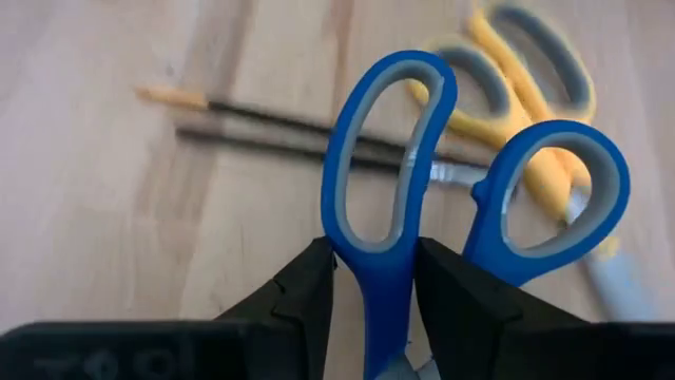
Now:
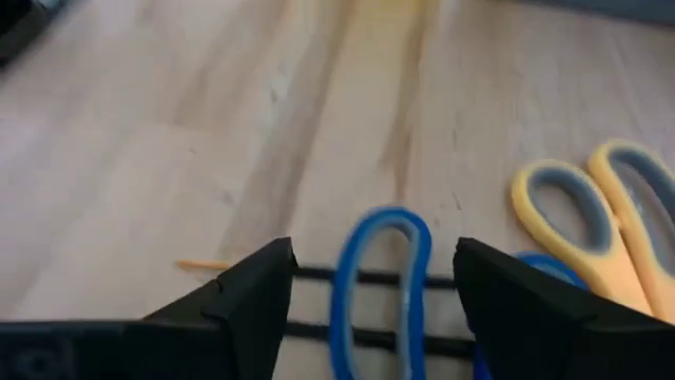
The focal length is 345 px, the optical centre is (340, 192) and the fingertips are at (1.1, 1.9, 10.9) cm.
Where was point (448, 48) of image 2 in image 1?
out of view
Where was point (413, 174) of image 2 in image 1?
[355, 36]
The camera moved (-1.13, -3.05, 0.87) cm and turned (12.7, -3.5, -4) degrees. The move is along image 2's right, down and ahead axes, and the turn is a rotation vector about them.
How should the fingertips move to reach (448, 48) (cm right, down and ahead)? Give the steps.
Match in image 1: out of view, so can't triangulate
Estimated depth ≈ 21.4 cm
Right of the camera = (x − centre x) × depth / focal length = (448 − 340) × 21.4 / 345 = 6.7 cm
Down from the camera = (y − centre y) × depth / focal length = (48 − 192) × 21.4 / 345 = -8.9 cm
Offset = (right, down, depth) − fingertips = (6.7, -8.9, 21.4) − (1.1, 1.9, 10.9) = (5.6, -10.8, 10.5) cm
If I closed now, would that point be between the fingertips? no
